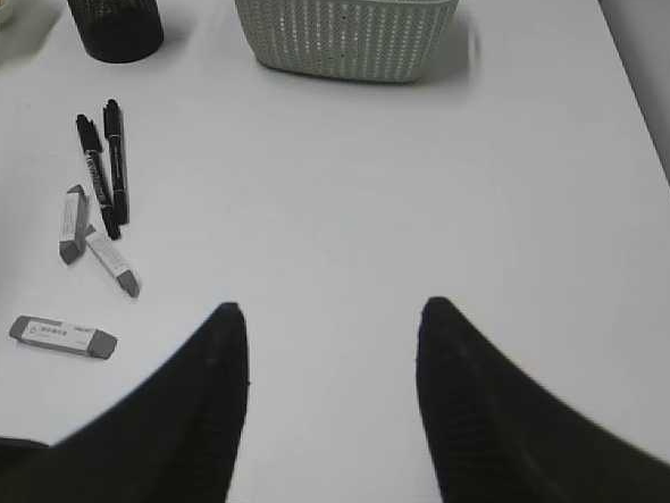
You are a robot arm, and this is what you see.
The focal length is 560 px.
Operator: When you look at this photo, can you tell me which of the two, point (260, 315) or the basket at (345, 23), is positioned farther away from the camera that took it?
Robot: the basket at (345, 23)
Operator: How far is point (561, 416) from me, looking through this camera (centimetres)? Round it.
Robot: 8 cm
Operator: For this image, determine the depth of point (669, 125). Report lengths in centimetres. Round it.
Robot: 49 cm
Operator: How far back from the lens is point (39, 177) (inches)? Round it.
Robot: 17 in
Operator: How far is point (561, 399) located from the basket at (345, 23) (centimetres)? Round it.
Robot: 33 cm
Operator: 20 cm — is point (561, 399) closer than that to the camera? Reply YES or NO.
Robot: NO
